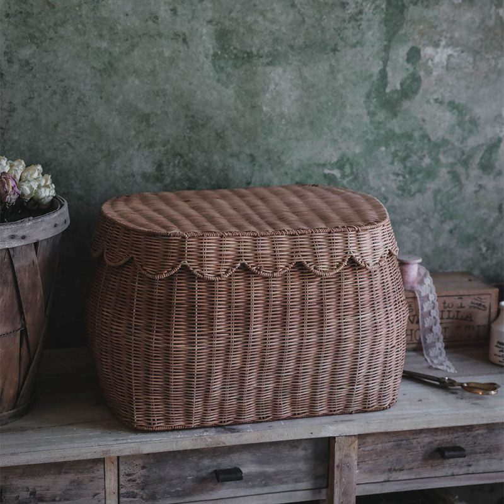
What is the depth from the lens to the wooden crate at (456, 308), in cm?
248.9
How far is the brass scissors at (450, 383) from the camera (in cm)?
231.2
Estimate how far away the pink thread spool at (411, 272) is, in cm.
243.9
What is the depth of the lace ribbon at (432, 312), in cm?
244.0
